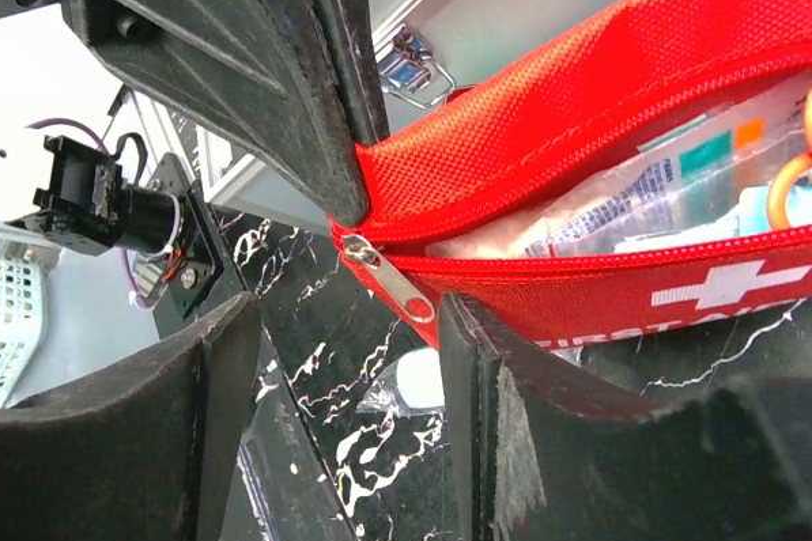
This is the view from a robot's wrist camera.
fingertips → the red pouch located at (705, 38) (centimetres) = 10.1
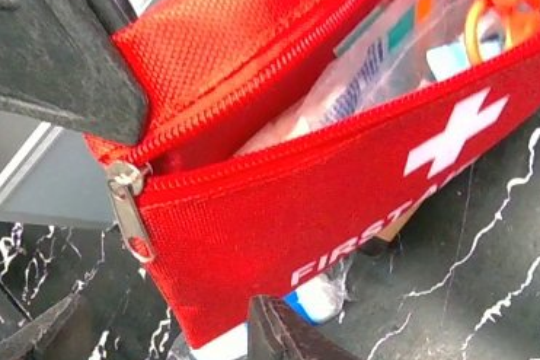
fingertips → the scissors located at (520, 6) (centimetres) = 11.2
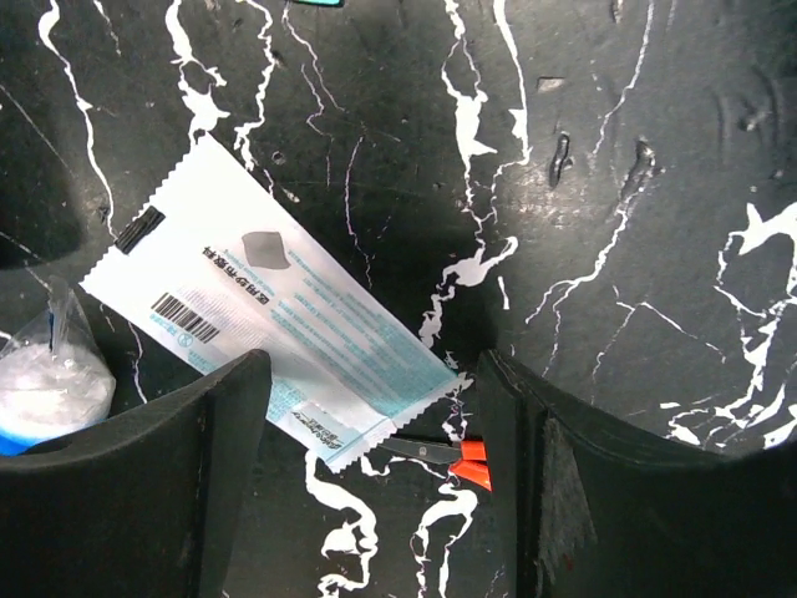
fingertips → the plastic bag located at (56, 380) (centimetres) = 8.5
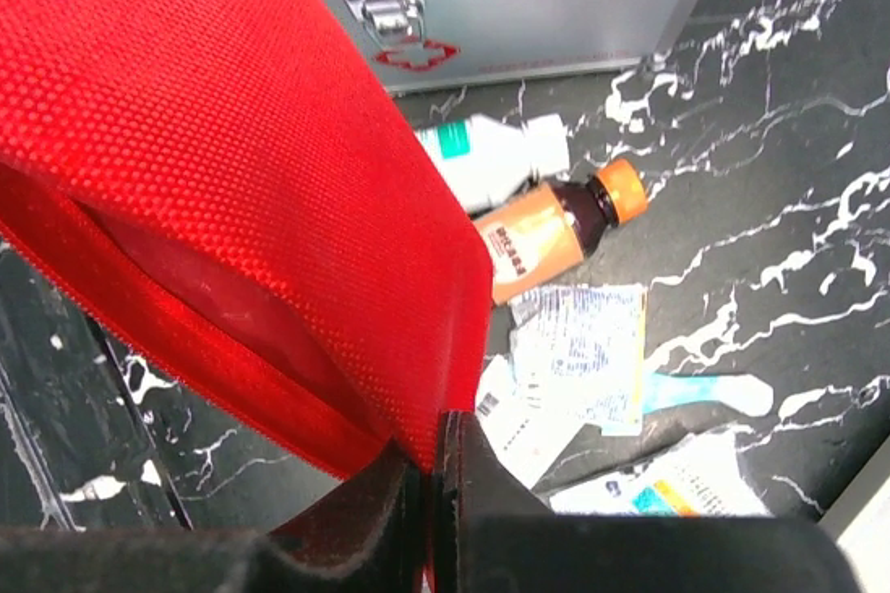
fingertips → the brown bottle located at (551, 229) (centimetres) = 17.1
